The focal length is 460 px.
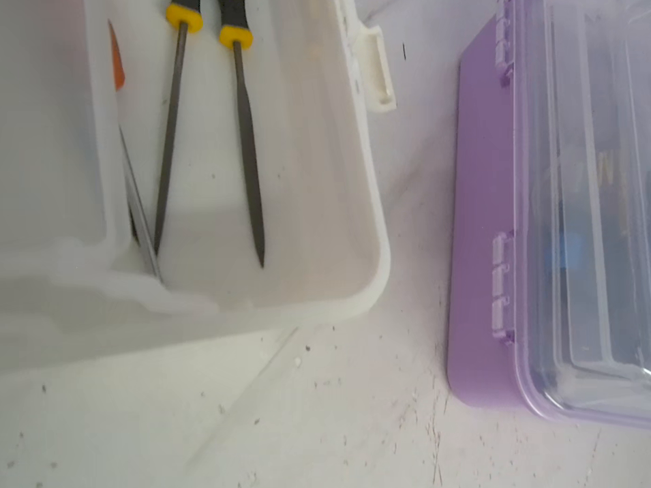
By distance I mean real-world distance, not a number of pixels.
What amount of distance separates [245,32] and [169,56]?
43mm

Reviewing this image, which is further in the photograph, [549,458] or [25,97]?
[549,458]

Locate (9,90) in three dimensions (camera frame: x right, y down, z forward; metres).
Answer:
(-0.135, -0.062, 0.232)

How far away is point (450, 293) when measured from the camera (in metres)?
0.281

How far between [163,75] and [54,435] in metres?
0.167

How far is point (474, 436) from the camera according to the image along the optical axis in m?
0.260

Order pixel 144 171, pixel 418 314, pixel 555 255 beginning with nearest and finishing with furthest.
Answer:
pixel 555 255 → pixel 144 171 → pixel 418 314

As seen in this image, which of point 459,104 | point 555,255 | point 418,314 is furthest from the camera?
point 459,104

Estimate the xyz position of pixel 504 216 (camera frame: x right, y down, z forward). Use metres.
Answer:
(0.098, -0.014, 0.236)

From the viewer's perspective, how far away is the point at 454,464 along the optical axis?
9.89 inches

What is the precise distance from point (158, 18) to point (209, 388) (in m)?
0.185

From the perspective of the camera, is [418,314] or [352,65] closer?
[352,65]

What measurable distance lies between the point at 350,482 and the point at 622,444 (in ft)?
0.716

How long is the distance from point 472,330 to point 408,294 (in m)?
0.044

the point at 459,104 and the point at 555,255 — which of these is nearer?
the point at 555,255

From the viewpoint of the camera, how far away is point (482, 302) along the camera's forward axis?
24.3cm

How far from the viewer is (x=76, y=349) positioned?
208mm

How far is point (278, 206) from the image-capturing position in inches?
10.27

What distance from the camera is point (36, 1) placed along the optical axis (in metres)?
0.249

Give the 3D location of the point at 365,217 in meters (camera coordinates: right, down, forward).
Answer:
(0.019, -0.011, 0.200)

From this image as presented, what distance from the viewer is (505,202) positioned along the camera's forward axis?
0.238m

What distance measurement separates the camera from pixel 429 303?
276 mm

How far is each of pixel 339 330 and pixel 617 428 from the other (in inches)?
8.96
